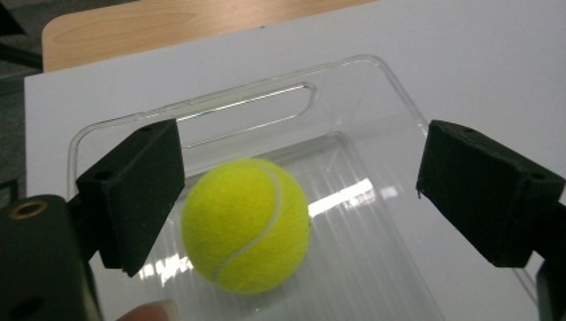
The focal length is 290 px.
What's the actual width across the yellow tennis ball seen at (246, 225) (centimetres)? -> 5.9 centimetres
